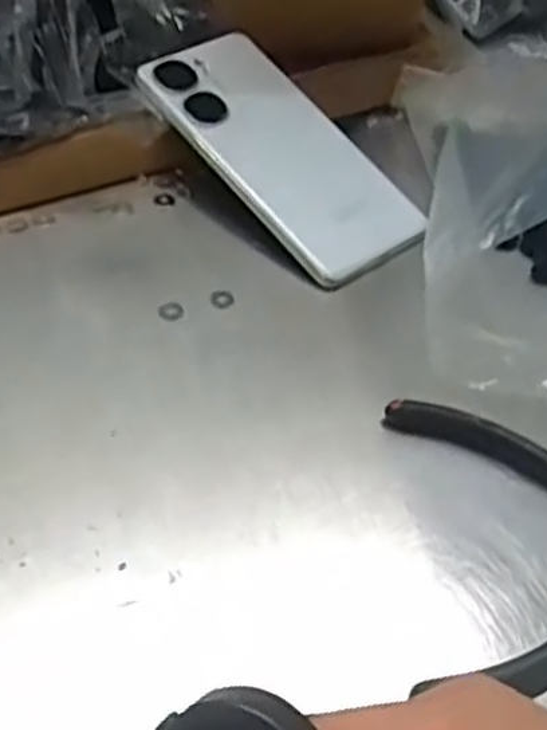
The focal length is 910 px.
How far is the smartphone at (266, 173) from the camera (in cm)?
47.1
